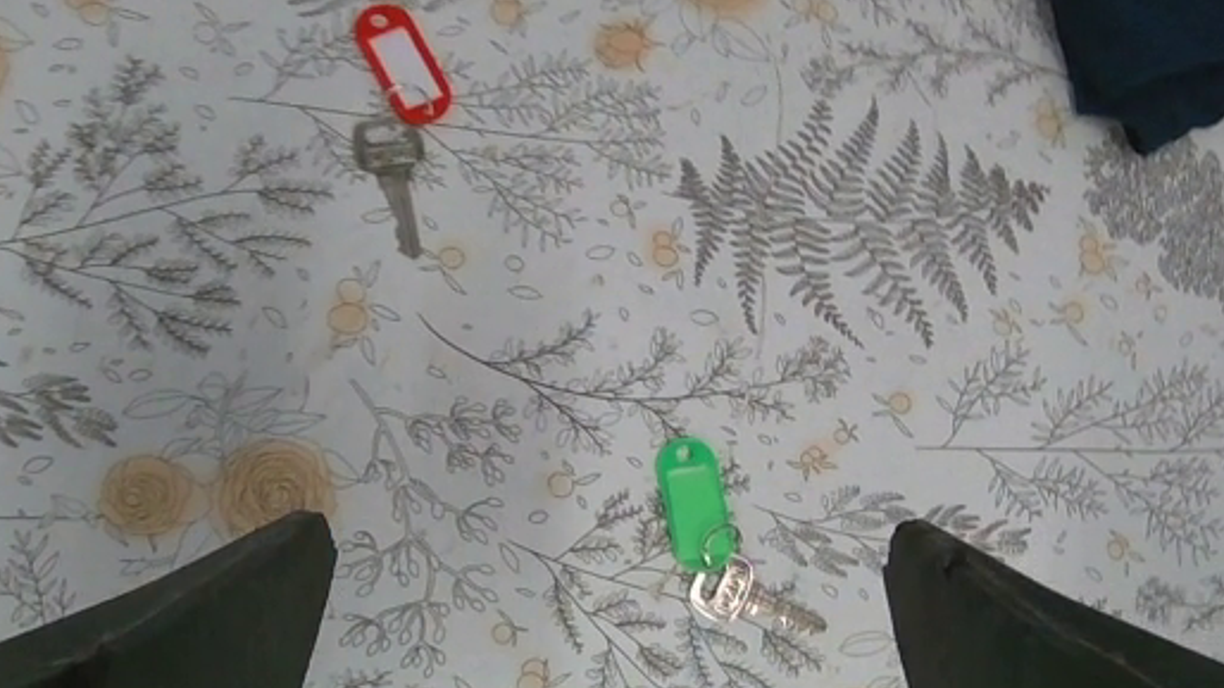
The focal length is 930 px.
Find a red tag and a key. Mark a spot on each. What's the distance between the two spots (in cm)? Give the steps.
Red tag: at (389, 39), depth ≈ 33.3 cm
Key: at (389, 146), depth ≈ 33.0 cm
Offset in the image plane ≈ 4.0 cm
Depth offset = 33.3 - 33.0 = 0.3 cm
Distance = √(offset in the image plane² + depth offset²) = √(4.0² + 0.3²) = 4.0 cm
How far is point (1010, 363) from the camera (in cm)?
36.7
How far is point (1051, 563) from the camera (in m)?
0.36
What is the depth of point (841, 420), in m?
0.35
